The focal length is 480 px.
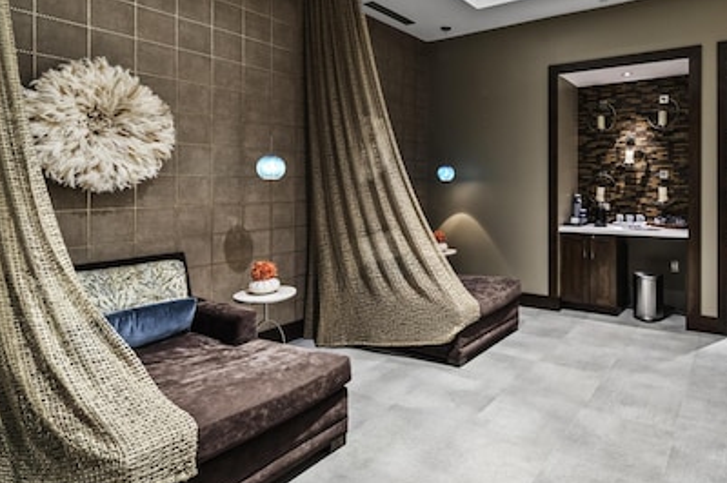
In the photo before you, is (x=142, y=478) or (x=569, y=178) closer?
(x=142, y=478)

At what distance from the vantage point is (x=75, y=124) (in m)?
2.93

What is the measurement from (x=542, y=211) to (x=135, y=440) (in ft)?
13.5

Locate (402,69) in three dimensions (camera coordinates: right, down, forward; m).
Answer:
(0.47, -1.98, 5.31)

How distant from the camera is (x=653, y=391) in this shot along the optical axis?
2.87 metres

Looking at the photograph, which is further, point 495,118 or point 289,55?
point 495,118

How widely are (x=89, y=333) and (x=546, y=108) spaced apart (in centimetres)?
433

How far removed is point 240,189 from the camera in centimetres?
390

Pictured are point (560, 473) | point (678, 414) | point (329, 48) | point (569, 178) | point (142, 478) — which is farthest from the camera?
point (569, 178)

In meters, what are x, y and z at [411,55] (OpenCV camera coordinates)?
(0.59, -2.20, 5.42)

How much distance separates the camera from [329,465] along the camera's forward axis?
2.45m

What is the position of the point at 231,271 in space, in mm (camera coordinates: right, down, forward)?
(-952, 204, 3907)

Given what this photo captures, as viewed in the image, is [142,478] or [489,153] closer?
[142,478]

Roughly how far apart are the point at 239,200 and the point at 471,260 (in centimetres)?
277

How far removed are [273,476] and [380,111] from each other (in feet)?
8.29

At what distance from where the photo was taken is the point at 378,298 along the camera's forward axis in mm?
3840

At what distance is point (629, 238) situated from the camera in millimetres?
4934

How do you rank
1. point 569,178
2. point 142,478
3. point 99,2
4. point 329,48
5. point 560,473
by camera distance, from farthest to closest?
1. point 569,178
2. point 329,48
3. point 99,2
4. point 560,473
5. point 142,478

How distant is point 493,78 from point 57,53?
3886 millimetres

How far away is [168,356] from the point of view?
107 inches

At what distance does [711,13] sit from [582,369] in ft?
10.7

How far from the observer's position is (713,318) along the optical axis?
3782 mm

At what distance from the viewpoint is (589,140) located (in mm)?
5316
